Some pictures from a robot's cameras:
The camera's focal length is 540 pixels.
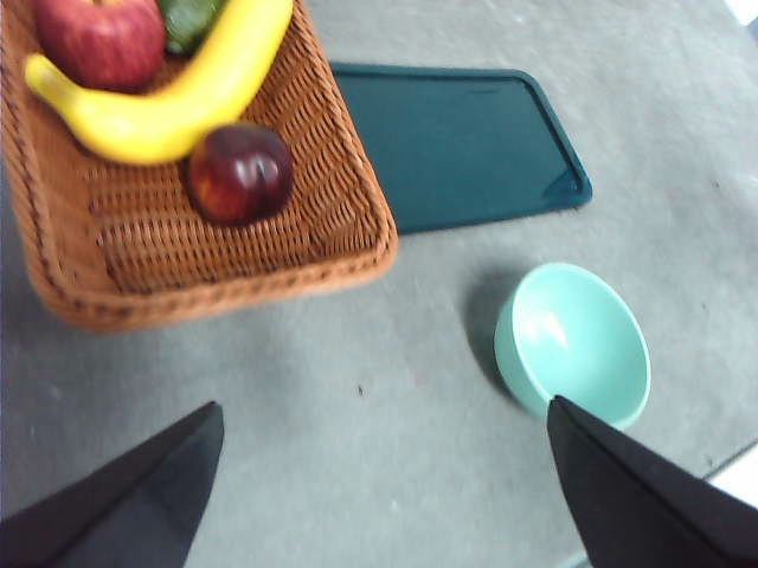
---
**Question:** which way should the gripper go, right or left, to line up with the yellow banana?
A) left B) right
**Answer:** A)

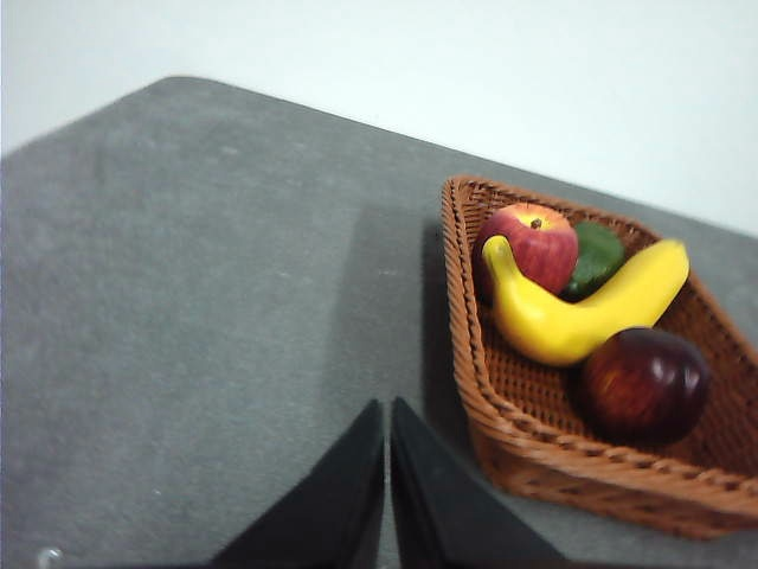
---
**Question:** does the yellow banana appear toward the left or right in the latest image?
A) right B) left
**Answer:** A)

